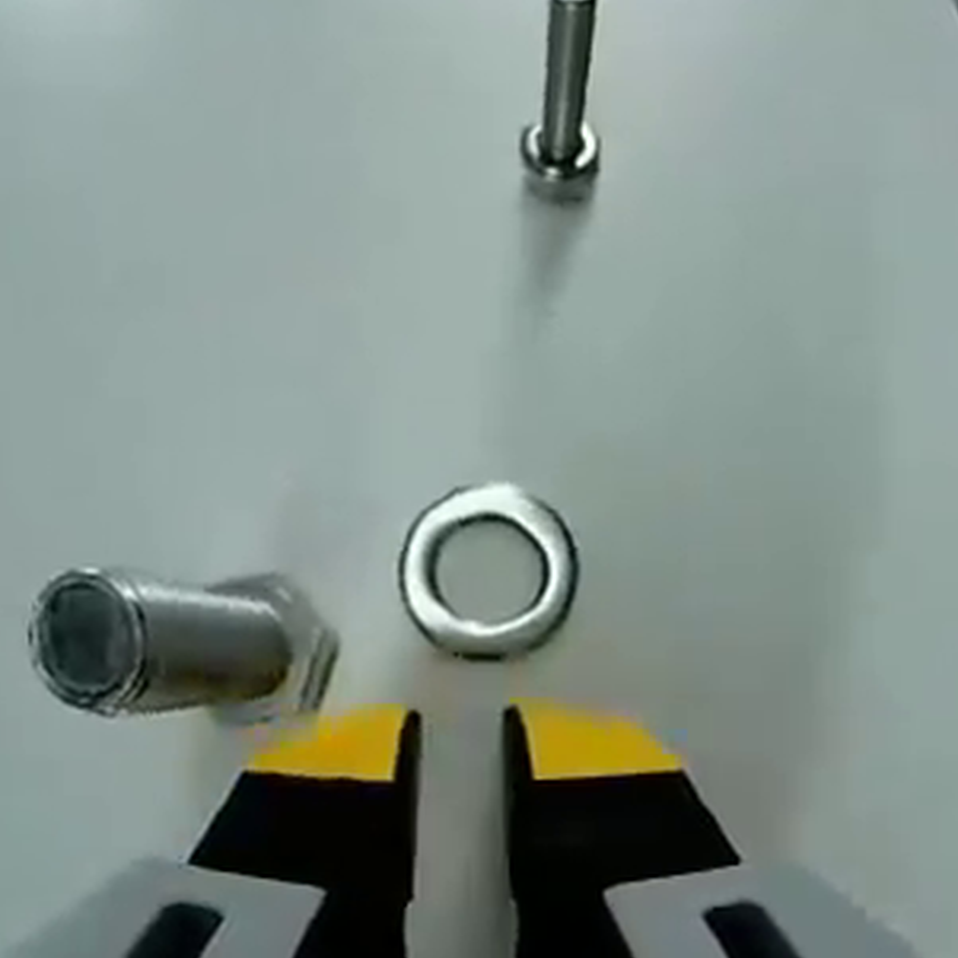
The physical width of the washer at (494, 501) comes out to 0.04 m.
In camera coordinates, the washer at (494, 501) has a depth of 0.14 m.
